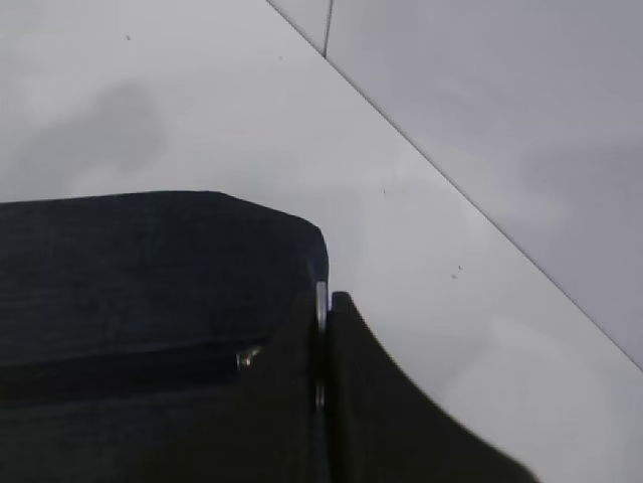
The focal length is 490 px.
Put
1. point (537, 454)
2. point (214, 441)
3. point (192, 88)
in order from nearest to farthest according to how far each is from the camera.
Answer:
point (214, 441)
point (537, 454)
point (192, 88)

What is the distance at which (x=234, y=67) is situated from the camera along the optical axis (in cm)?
41.6

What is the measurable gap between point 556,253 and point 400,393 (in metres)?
0.301

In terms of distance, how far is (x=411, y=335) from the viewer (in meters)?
0.320

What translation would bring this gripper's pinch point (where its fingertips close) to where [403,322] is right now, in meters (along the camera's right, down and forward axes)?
(0.053, 0.039, 0.202)

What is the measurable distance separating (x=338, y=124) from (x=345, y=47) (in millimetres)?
68

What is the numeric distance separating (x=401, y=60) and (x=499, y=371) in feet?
0.738

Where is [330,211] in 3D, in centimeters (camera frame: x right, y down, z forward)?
(0.4, -0.8, 35.7)

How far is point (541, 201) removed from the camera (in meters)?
0.331

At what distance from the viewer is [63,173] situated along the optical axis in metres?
0.354

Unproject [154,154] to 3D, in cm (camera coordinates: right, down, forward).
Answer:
(-12.6, -5.1, 36.8)

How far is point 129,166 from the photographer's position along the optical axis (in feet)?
1.186

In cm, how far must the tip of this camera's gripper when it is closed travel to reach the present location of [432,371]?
21.2

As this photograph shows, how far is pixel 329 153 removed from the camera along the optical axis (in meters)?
0.382

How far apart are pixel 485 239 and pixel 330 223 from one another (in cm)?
11.3

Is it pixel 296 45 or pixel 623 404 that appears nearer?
pixel 623 404

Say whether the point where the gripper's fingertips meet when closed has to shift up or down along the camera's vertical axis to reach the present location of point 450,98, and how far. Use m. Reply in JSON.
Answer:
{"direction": "up", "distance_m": 0.113}

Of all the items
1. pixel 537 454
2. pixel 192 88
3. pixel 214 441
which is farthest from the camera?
pixel 192 88

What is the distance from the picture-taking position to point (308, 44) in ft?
1.428

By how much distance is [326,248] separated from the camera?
34.4 cm

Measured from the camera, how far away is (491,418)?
0.300 m

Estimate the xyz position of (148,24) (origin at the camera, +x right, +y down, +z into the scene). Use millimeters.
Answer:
(-152, -172, 431)

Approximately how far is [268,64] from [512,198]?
0.226 meters

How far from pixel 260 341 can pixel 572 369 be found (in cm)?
19.9

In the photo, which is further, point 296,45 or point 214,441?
point 296,45

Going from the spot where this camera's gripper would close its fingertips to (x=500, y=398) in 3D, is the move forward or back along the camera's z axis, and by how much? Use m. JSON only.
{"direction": "forward", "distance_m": 0.185}

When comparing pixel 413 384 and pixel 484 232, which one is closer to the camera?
pixel 413 384
